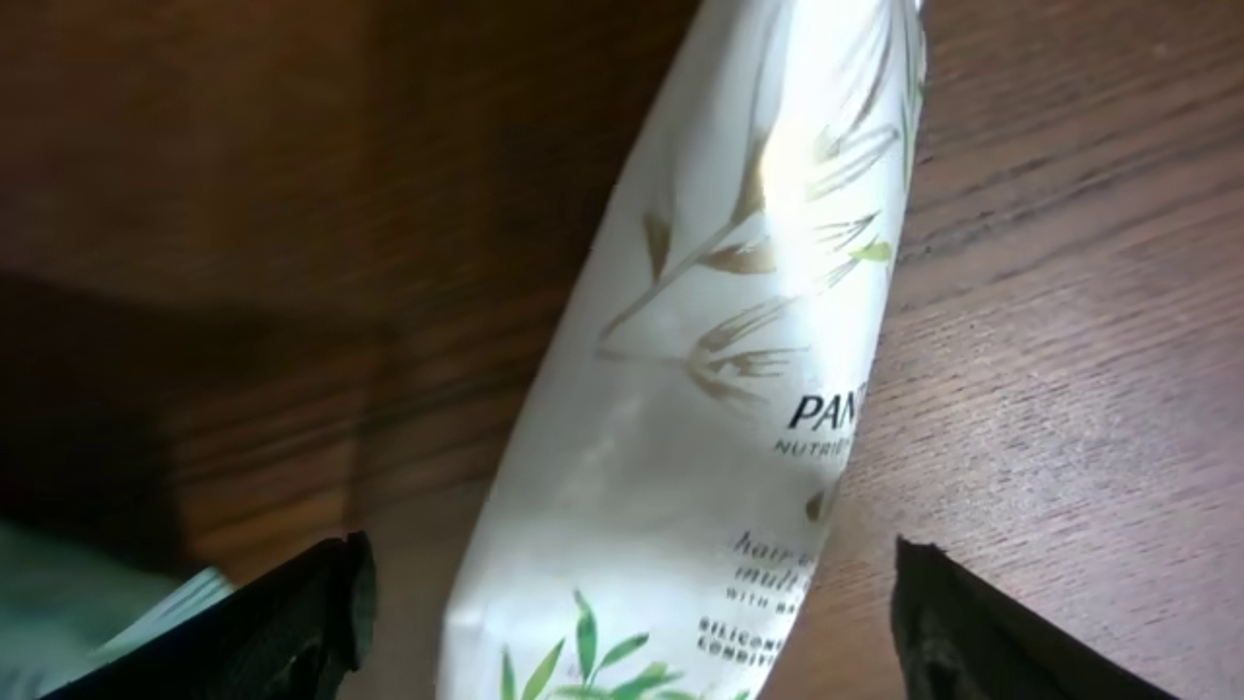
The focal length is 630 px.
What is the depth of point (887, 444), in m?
0.145
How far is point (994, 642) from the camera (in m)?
0.069
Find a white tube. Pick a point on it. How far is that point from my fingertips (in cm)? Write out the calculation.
Where the fingertips would meet: pixel (615, 579), depth ≈ 9.5 cm
White tube: pixel (654, 527), depth ≈ 9.8 cm
Ahead = object depth − fingertip depth = 9.8 − 9.5 = 0.3 cm
Right of the fingertips ≈ 0.6 cm
Down from the fingertips ≈ -0.7 cm
Straight-line distance = √(ahead² + right² + down²) = √(0.3² + 0.6² + (-0.7)²) = 1.0 cm
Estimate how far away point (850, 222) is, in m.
0.074
